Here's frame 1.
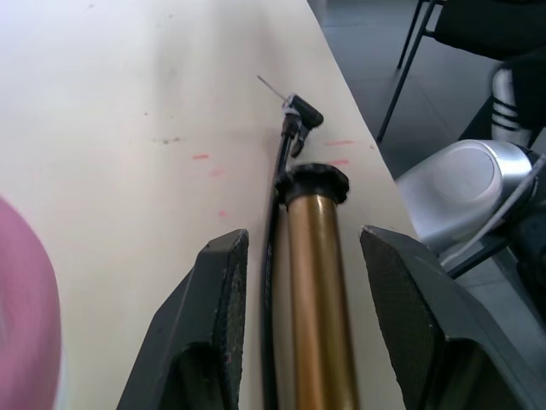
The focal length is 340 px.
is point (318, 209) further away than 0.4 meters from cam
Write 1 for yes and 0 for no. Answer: 0
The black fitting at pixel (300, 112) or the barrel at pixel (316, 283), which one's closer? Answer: barrel
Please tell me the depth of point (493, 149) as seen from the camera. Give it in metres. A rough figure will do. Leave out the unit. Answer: 0.33
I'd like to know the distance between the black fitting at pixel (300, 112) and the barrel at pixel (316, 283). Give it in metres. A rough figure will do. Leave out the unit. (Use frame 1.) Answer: 0.14
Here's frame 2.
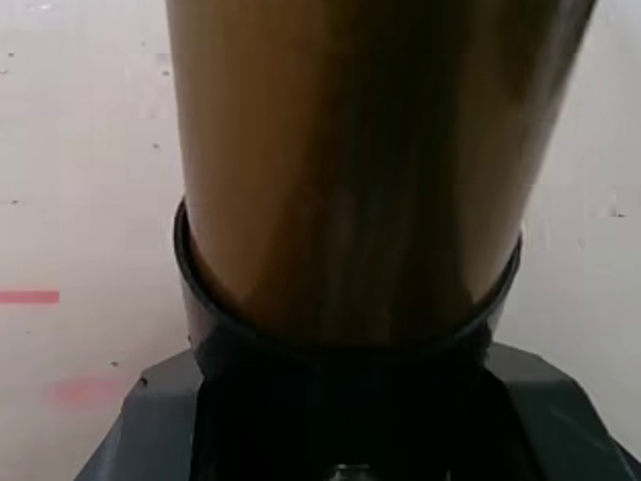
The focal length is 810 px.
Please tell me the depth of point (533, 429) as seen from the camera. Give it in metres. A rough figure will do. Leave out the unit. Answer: 0.07
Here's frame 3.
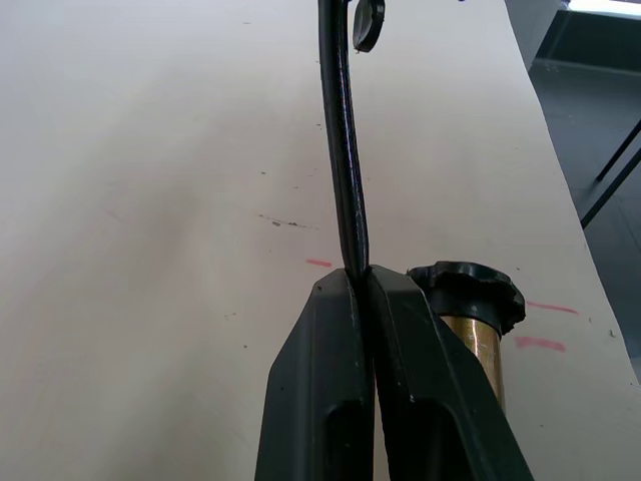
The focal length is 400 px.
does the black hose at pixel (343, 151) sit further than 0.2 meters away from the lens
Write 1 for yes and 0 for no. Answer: 0
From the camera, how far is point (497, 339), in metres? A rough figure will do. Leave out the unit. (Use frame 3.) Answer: 0.14
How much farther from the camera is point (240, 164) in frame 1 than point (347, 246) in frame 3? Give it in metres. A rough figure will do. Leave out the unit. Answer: 0.15
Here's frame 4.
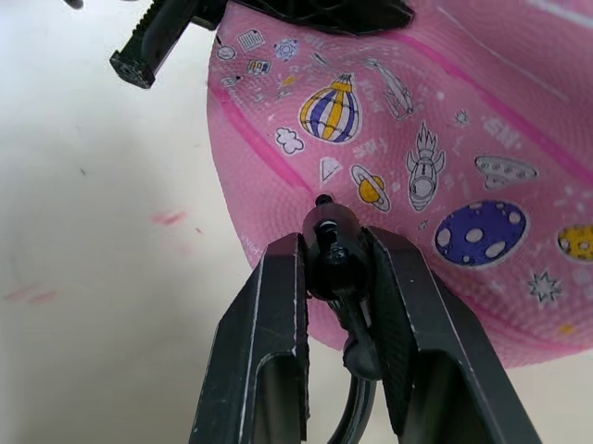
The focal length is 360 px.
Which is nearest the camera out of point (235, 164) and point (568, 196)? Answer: point (568, 196)
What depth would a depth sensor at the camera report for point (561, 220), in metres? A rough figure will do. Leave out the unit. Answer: 0.08
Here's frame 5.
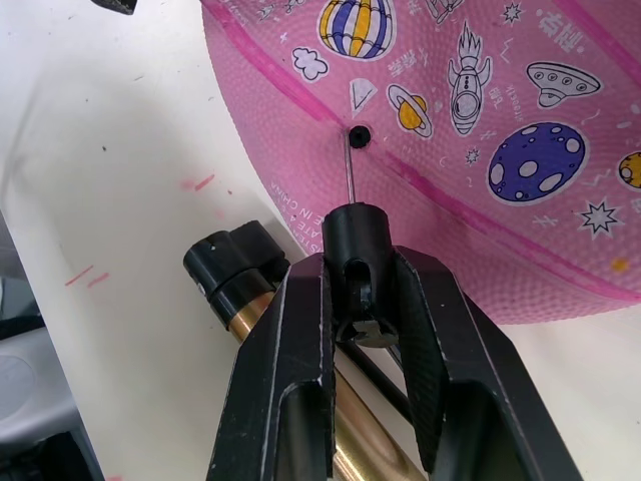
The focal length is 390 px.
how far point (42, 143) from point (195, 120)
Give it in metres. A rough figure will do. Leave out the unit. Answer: 0.12
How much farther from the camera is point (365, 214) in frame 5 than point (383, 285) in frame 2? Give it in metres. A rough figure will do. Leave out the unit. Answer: 0.03
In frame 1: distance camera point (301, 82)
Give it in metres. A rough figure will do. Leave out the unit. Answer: 0.31
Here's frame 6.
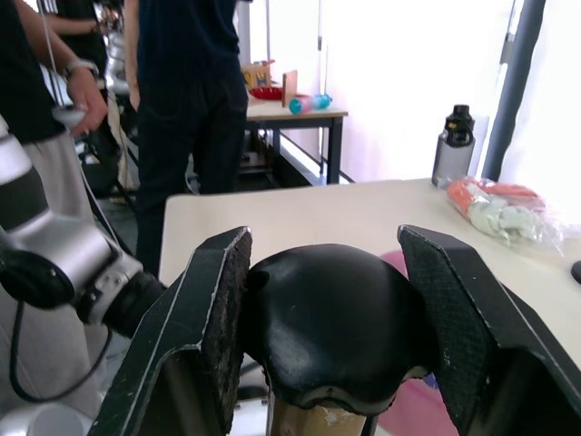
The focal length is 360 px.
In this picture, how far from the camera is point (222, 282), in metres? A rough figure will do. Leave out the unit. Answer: 0.07
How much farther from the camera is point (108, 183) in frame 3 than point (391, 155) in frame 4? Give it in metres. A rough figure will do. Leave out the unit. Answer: 0.09
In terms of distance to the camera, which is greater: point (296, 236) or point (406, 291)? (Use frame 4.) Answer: point (296, 236)
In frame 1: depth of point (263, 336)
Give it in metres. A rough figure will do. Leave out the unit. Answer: 0.17
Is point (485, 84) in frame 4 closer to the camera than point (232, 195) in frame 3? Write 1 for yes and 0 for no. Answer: 1
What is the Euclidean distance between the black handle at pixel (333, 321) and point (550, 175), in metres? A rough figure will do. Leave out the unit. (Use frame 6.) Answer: 0.99
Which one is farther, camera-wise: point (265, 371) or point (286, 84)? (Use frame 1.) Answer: point (286, 84)
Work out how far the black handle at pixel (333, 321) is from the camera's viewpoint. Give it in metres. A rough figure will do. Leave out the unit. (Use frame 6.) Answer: 0.07
